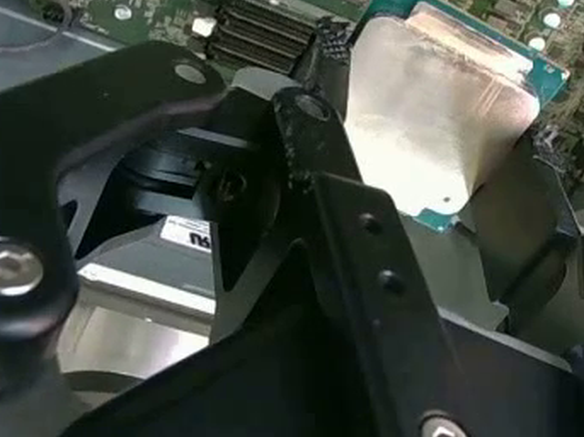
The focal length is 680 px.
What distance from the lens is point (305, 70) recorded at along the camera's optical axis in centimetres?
13.1

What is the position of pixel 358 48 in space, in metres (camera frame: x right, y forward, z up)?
(0.013, 0.134, 0.035)

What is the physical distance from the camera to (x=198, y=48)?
12.83 inches

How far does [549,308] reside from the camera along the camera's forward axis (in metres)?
0.108

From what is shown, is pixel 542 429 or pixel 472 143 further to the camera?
pixel 472 143

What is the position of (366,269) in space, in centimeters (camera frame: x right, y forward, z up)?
(0.9, 7.8, -0.6)

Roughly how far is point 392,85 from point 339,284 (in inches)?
2.87

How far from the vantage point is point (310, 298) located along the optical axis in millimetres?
82

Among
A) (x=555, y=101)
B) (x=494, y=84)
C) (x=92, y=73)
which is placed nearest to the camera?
(x=92, y=73)

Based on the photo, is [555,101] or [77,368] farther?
[77,368]

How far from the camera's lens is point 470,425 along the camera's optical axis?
2.57 inches

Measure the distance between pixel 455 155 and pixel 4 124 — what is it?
94mm

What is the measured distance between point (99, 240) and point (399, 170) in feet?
0.226

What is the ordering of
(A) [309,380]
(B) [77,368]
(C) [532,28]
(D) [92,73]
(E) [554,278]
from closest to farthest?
(A) [309,380], (D) [92,73], (E) [554,278], (C) [532,28], (B) [77,368]

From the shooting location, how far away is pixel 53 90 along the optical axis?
8.7 centimetres

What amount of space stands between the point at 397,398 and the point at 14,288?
0.036 m

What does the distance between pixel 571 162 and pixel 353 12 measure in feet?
0.486

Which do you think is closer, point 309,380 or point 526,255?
point 309,380

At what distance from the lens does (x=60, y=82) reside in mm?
89

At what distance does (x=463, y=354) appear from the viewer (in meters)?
0.082

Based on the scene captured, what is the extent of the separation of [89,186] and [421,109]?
77 millimetres

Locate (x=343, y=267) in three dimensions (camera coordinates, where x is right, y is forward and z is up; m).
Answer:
(0.006, 0.077, -0.005)

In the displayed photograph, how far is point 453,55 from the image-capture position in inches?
5.31
